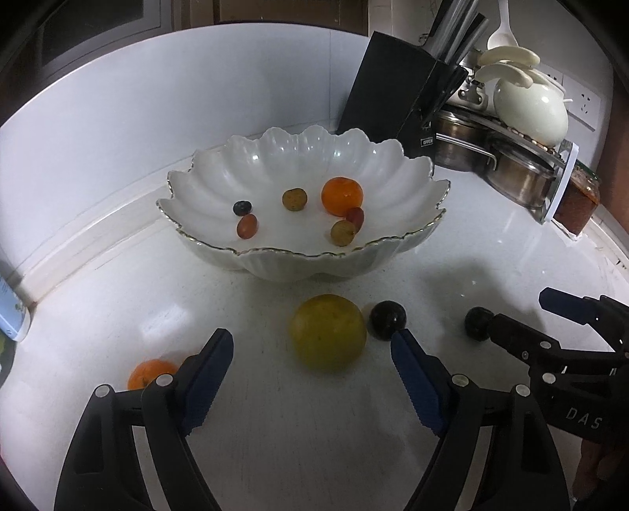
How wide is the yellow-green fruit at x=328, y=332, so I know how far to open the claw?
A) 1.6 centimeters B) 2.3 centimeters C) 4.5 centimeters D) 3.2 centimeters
C) 4.5 centimeters
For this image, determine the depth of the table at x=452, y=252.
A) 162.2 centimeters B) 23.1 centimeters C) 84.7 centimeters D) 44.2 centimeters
B) 23.1 centimeters
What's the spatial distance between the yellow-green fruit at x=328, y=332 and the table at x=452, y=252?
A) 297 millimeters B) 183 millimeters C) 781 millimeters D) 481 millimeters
B) 183 millimeters
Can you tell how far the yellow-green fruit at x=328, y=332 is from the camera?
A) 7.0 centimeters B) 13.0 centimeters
B) 13.0 centimeters
